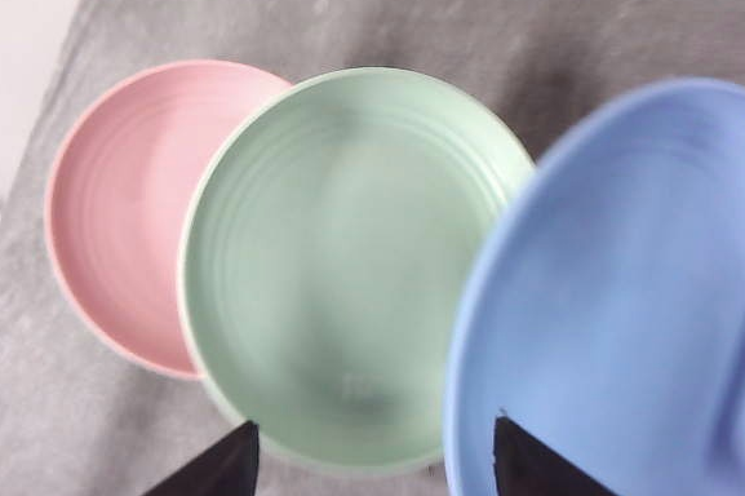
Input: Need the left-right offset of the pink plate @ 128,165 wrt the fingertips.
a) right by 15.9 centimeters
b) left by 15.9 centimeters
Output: b)
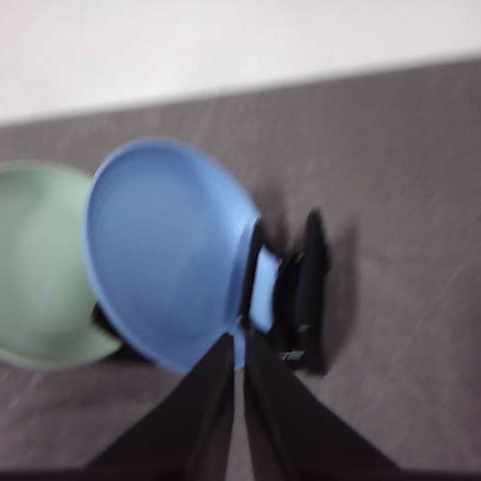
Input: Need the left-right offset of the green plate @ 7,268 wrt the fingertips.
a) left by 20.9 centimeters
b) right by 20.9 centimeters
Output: a)
